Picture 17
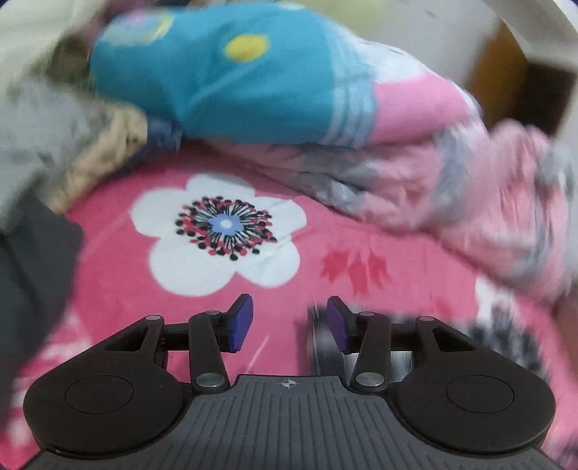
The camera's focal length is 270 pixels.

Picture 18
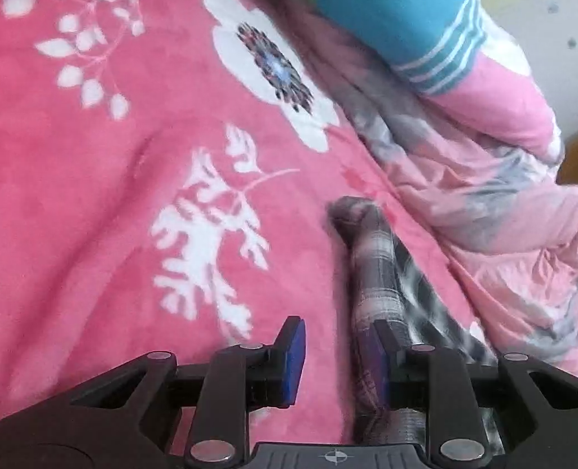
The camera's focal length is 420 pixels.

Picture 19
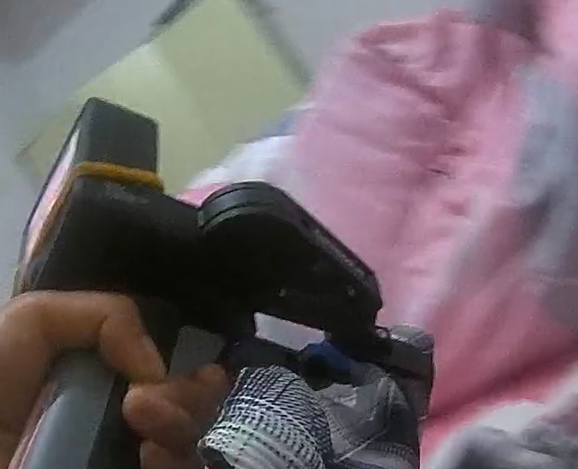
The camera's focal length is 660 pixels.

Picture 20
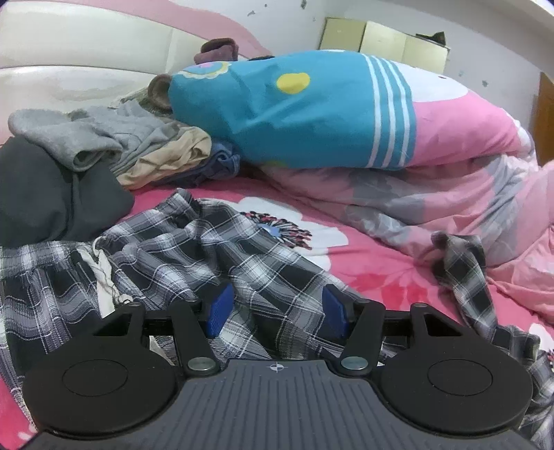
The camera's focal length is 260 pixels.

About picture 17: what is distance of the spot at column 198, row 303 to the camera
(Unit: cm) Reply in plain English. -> Around 25.9 centimeters.
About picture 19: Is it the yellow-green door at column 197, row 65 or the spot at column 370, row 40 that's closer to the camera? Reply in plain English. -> The spot at column 370, row 40, it seems.
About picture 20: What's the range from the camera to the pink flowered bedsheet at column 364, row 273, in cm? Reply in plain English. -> Depth: 32.2 centimeters.
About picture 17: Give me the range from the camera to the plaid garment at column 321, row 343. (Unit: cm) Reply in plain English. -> Roughly 26.4 centimeters from the viewpoint.
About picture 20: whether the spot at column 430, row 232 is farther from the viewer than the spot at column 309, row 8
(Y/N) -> N
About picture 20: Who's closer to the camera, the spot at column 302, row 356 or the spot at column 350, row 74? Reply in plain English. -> The spot at column 302, row 356, by the look of it.
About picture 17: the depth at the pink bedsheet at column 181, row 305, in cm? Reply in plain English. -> Estimated at 24.7 centimeters.
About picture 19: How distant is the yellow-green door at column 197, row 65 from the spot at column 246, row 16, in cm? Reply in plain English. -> 24.3 centimeters
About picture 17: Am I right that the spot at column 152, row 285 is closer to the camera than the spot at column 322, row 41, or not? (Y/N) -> Y
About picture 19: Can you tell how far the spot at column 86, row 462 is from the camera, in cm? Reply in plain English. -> That's 17.6 centimeters.
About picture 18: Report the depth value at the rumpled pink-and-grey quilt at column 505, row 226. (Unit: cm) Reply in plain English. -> Around 69.5 centimeters.
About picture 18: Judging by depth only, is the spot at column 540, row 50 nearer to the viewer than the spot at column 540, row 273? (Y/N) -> N
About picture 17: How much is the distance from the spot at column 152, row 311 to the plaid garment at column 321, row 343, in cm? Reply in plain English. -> About 17.3 centimeters.
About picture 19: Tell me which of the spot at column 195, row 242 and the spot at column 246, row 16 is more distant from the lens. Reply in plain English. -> The spot at column 246, row 16 is more distant.
